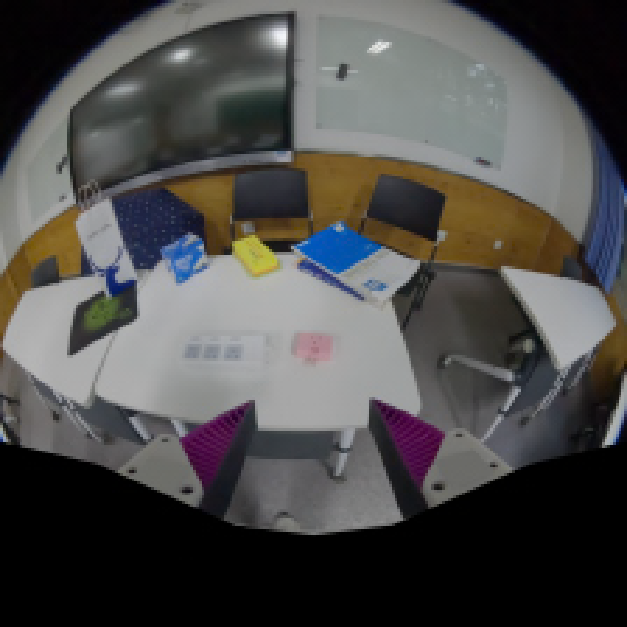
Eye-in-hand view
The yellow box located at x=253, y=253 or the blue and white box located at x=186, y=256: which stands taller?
blue and white box

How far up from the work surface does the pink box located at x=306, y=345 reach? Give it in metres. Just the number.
0.029

